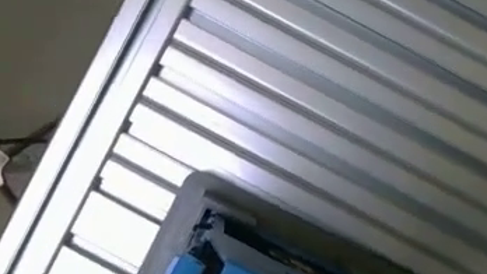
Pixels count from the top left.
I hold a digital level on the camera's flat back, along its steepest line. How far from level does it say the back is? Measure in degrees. 4 deg.
